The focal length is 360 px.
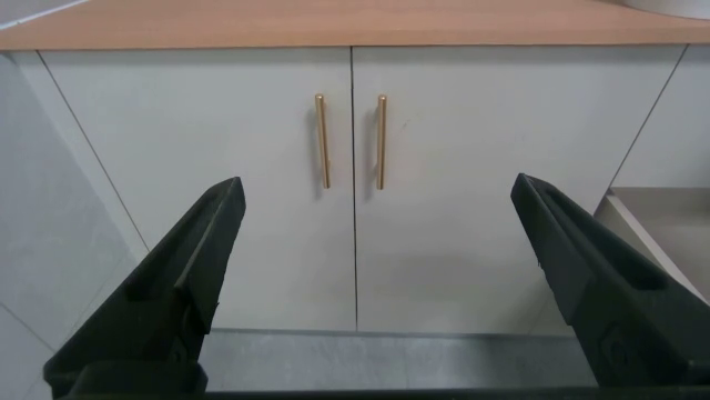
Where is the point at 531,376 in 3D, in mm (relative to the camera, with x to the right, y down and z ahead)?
(457, 441, 920)

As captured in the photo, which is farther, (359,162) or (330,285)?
(330,285)

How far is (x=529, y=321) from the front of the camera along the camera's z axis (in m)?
0.863

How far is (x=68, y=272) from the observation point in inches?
22.03

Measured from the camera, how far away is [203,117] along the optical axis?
51.2 cm

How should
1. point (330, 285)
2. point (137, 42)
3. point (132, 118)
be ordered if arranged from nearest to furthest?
point (137, 42), point (132, 118), point (330, 285)

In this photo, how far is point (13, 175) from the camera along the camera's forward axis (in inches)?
18.55

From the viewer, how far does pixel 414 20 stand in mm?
465

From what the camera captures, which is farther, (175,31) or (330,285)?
(330,285)

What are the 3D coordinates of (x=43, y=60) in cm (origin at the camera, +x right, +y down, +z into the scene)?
(-40.5, -18.8, 46.3)

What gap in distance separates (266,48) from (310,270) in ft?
1.459

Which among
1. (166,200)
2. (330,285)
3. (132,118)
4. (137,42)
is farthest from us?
(330,285)

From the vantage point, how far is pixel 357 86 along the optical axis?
48.0 cm

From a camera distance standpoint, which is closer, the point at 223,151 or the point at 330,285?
the point at 223,151

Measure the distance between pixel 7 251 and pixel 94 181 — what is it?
161 mm

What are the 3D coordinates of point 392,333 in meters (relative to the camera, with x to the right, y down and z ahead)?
(0.106, 0.363, 1.016)

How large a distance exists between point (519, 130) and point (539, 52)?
4.40 inches

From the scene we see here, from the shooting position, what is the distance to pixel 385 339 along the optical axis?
39.71 inches

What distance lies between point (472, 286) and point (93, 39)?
763 millimetres

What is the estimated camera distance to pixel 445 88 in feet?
1.574

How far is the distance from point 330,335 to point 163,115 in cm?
73.9

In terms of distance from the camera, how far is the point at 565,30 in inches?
16.92

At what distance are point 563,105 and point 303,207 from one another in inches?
16.64
